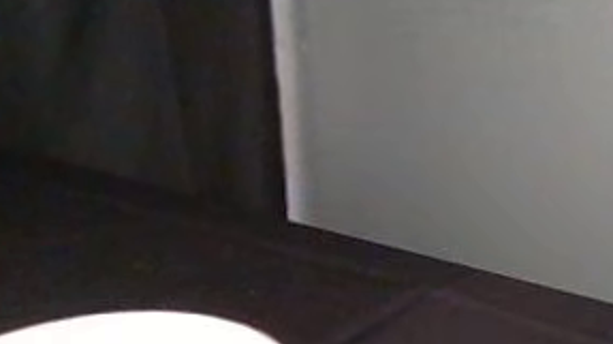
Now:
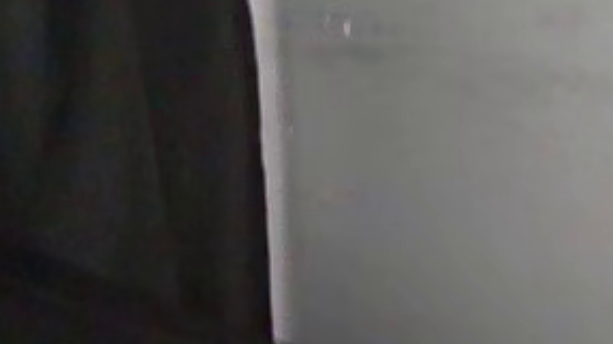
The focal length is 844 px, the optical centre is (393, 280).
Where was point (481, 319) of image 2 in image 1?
[494, 221]
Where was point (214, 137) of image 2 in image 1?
[228, 50]
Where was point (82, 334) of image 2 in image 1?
[106, 220]
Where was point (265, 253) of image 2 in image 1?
[281, 167]
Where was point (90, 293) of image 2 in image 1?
[113, 189]
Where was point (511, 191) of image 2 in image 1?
[521, 89]
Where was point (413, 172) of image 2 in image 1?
[424, 77]
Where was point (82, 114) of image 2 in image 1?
[98, 27]
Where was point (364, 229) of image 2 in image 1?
[377, 139]
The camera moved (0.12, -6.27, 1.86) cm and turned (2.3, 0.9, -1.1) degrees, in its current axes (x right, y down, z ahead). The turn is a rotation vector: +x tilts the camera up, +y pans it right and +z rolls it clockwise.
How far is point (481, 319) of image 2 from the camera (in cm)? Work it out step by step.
In image 1: (494, 221)
Lens distortion: small
With the camera's turn undone = (494, 221) rotated by (-2.3, -0.9, 1.1) degrees = (481, 257)
Shift in y = 257 - 319 = -62 px
Pixels from centre = 257 - 280 = -23 px
Depth = (focal length * move down - pixels from centre * move ahead) / shift = (844 * (-6.27) - (-23) * 1.86) / (-62) = (-5291.88 - (-42.78)) / (-62) = -5249.1 / (-62) = 84.7 cm
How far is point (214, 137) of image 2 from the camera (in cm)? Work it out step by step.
In image 1: (228, 50)
Lens distortion: small
With the camera's turn undone = (228, 50) rotated by (-2.3, -0.9, 1.1) degrees = (220, 82)
Shift in y = 82 - 137 = -55 px
Pixels from centre = 82 - 280 = -198 px
Depth = (focal length * move down - pixels from centre * move ahead) / shift = (844 * (-6.27) - (-198) * 1.86) / (-55) = (-5291.88 - (-368.28)) / (-55) = -4923.6 / (-55) = 89.5 cm
